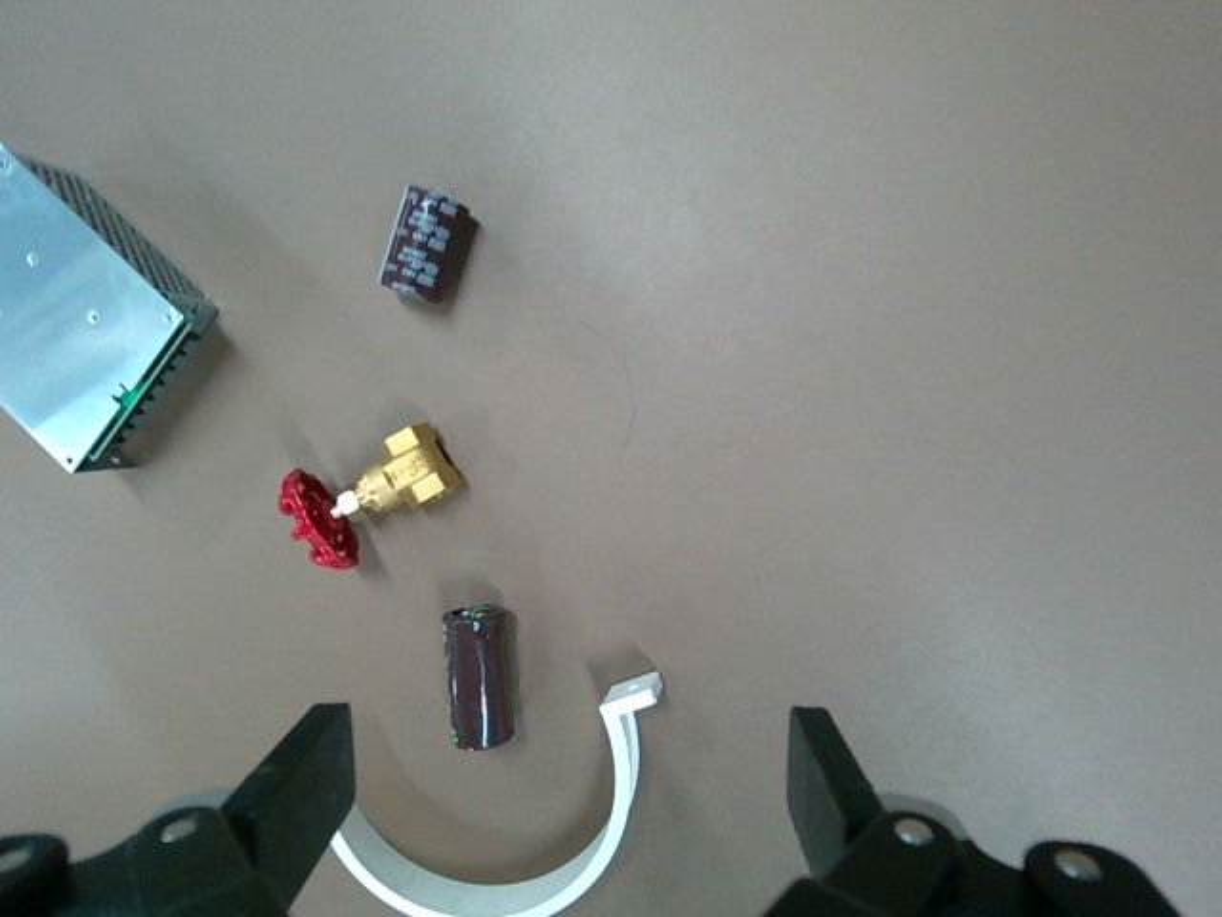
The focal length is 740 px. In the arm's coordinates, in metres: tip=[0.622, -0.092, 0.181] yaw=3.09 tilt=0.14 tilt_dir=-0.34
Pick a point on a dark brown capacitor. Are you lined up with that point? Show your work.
Dark brown capacitor: pixel (480, 673)
Where the gripper would land: (649, 579)
Gap right in the picture ≈ -0.077 m
Gap up in the picture ≈ -0.040 m
Picture right, in the arm's axes = (cos(yaw), sin(yaw)) = (cos(3.09), sin(3.09)) = (-0.999, 0.052)
Picture up, in the arm's axes = (-sin(yaw), cos(yaw)) = (-0.052, -0.999)
Move = gap right × picture right + gap up × picture up = -0.077 × (-0.999, 0.052) + (-0.040) × (-0.052, -0.999) = (0.079, 0.036) m
New position = tip + move = (0.622, -0.092) + (0.079, 0.036) = (0.701, -0.056) m
Length of the move = √(0.079² + 0.036²) = 0.087 m
Lined up (within 0.02 m)? 0.087 ≥ 0.02, so no
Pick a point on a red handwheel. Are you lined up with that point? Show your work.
Red handwheel: pixel (317, 522)
Where the gripper would land: (649, 579)
Gap right in the picture ≈ -0.146 m
Gap up in the picture ≈ 0.032 m
Picture right, in the arm's axes = (cos(yaw), sin(yaw)) = (cos(3.09), sin(3.09)) = (-0.999, 0.052)
Picture up, in the arm's axes = (-sin(yaw), cos(yaw)) = (-0.052, -0.999)
Move = gap right × picture right + gap up × picture up = -0.146 × (-0.999, 0.052) + 0.032 × (-0.052, -0.999) = (0.144, -0.040) m
New position = tip + move = (0.622, -0.092) + (0.144, -0.040) = (0.766, -0.132) m
Length of the move = √(0.144² + (-0.040)²) = 0.149 m
Lined up (within 0.02 m)? 0.149 ≥ 0.02, so no
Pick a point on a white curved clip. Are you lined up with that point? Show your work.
White curved clip: pixel (625, 770)
Where the gripper would land: (649, 579)
Gap right in the picture ≈ -0.011 m
Gap up in the picture ≈ -0.083 m
Picture right, in the arm's axes = (cos(yaw), sin(yaw)) = (cos(3.09), sin(3.09)) = (-0.999, 0.052)
Picture up, in the arm's axes = (-sin(yaw), cos(yaw)) = (-0.052, -0.999)
Move = gap right × picture right + gap up × picture up = -0.011 × (-0.999, 0.052) + (-0.083) × (-0.052, -0.999) = (0.015, 0.082) m
New position = tip + move = (0.622, -0.092) + (0.015, 0.082) = (0.637, -0.010) m
Length of the move = √(0.015² + 0.082²) = 0.083 m
Lined up (within 0.02 m)? 0.083 ≥ 0.02, so no
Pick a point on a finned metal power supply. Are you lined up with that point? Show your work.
Finned metal power supply: pixel (86, 325)
Where the gripper would land: (649, 579)
Gap right in the picture ≈ -0.258 m
Gap up in the picture ≈ 0.124 m
Picture right, in the arm's axes = (cos(yaw), sin(yaw)) = (cos(3.09), sin(3.09)) = (-0.999, 0.052)
Picture up, in the arm's axes = (-sin(yaw), cos(yaw)) = (-0.052, -0.999)
Move = gap right × picture right + gap up × picture up = -0.258 × (-0.999, 0.052) + 0.124 × (-0.052, -0.999) = (0.251, -0.137) m
New position = tip + move = (0.622, -0.092) + (0.251, -0.137) = (0.873, -0.229) m
Length of the move = √(0.251² + (-0.137)²) = 0.286 m
Lined up (within 0.02 m)? 0.286 ≥ 0.02, so no
